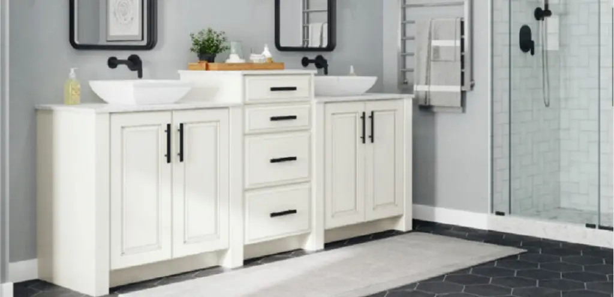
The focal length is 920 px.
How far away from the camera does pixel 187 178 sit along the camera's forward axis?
4488 millimetres

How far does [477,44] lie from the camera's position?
5875 millimetres

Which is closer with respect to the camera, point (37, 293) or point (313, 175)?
point (37, 293)

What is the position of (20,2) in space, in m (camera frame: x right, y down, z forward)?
(-1.36, -0.69, 4.35)

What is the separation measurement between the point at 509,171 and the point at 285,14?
5.63ft

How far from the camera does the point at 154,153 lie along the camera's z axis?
14.2 ft

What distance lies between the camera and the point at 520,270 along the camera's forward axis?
4.72 meters

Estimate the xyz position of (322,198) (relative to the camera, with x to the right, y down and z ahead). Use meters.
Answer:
(0.09, 0.28, 5.20)

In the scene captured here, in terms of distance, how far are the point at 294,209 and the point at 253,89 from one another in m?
0.73

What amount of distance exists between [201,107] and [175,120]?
0.16 m

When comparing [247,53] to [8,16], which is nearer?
[8,16]

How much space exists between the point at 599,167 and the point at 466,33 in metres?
1.21

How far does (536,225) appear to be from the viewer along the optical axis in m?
5.61

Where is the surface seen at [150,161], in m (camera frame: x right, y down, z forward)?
(-0.74, 0.06, 4.33)

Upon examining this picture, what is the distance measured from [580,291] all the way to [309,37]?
7.98ft

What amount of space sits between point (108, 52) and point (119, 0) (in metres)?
0.27

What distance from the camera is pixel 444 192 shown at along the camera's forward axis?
242 inches

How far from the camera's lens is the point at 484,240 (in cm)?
554

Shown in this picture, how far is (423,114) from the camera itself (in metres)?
6.22

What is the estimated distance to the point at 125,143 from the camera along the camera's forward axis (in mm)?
4227

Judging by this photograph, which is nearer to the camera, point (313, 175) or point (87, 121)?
point (87, 121)
